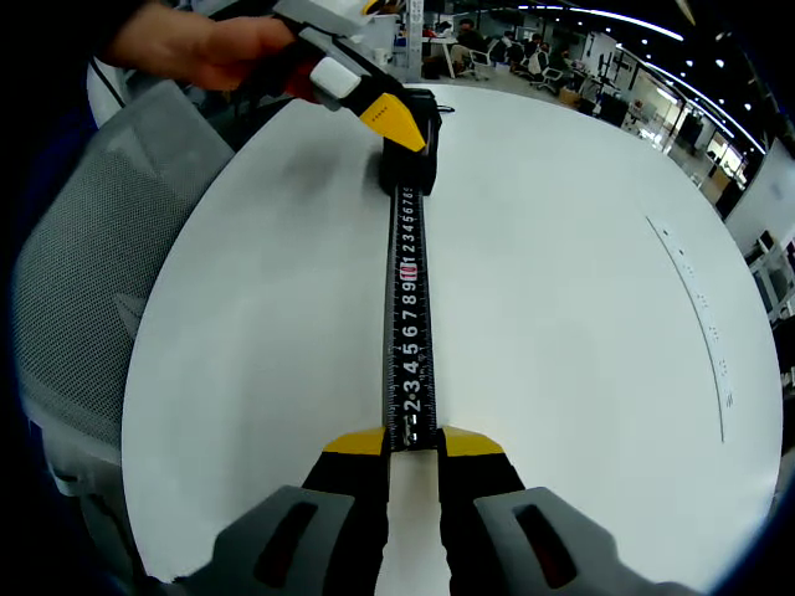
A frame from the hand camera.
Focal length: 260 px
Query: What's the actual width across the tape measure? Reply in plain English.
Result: Edge to edge, the tape measure spans 23 mm.
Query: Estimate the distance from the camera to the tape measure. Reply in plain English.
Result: The range from the camera to the tape measure is 116 mm.
